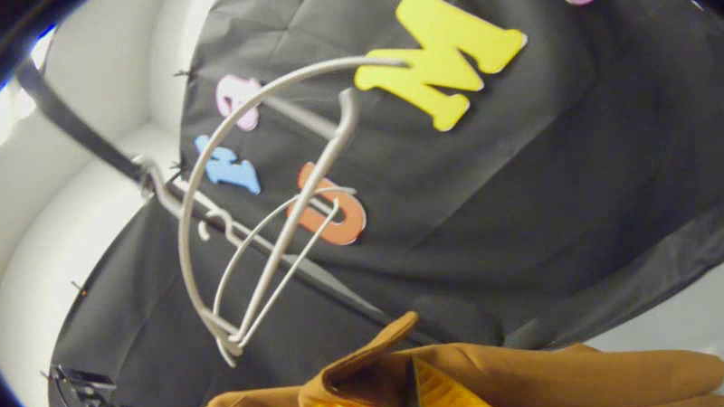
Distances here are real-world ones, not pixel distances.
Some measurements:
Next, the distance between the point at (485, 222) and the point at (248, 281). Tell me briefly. About 0.868 m apart.
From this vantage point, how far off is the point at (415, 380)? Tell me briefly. The camera is 0.103 m from the point at (415, 380).
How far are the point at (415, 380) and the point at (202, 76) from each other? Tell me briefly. approx 1.128 m
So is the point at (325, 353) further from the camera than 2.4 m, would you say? no
